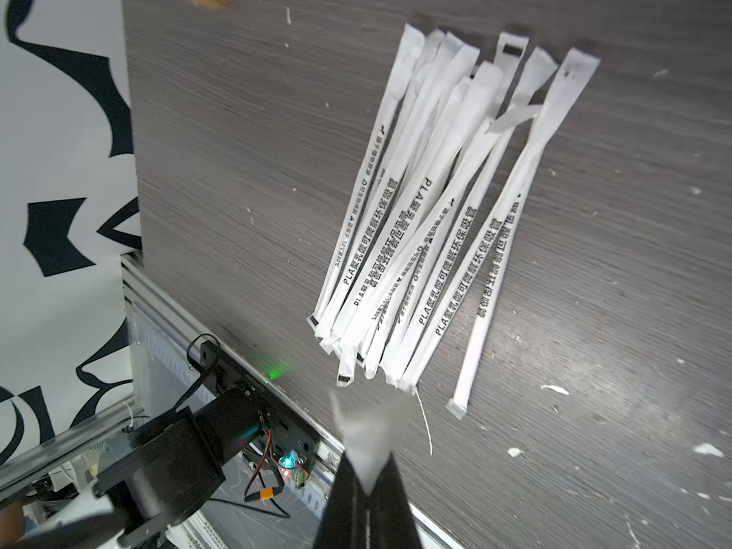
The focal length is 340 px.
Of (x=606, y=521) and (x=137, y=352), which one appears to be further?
(x=137, y=352)

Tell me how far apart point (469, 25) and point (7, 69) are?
1.548ft

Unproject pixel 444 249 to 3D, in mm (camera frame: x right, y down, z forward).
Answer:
(55, -16, 235)

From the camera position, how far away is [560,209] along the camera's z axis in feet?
0.626

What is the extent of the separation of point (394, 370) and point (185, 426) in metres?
0.215

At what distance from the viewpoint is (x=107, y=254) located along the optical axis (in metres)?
0.527

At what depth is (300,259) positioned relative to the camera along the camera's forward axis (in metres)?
0.322

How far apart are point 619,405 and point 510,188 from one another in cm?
13.8

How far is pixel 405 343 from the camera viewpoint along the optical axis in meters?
0.274

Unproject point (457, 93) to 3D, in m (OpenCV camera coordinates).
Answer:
(0.053, -0.097, 0.194)

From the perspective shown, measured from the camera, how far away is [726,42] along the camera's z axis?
140 mm

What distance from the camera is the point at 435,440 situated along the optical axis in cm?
28.8

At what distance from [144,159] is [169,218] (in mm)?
74

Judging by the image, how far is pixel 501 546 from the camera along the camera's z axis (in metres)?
0.279

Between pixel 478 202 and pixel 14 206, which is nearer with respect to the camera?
pixel 478 202

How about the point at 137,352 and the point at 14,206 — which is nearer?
the point at 14,206

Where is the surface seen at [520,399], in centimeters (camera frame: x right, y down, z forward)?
(10.8, 8.1, 23.6)

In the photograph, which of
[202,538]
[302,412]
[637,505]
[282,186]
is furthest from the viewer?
[202,538]

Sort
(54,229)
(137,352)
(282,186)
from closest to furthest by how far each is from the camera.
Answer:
(282,186) → (54,229) → (137,352)

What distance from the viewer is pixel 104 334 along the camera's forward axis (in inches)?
22.62

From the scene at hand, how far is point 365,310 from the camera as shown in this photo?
0.920 feet

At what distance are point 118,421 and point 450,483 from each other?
62.9cm

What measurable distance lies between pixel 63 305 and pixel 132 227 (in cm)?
13.8
